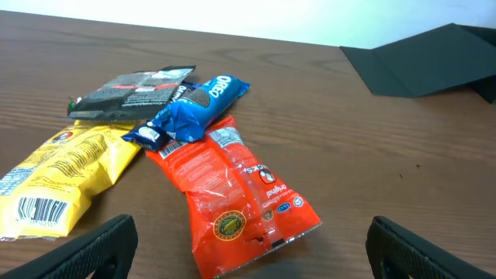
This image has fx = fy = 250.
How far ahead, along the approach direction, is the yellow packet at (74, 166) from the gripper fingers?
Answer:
Roughly 11.4 centimetres.
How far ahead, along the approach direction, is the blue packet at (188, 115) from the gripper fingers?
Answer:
Roughly 16.6 centimetres.
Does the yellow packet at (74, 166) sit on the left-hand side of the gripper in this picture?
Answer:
Yep.
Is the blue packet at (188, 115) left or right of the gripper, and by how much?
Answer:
Left 6.1 centimetres.
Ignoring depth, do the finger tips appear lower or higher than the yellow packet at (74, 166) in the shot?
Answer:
Lower.
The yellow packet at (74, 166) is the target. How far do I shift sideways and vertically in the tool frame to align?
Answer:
Left 15.2 centimetres and down 4.4 centimetres.
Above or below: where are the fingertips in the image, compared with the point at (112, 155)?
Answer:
Below.
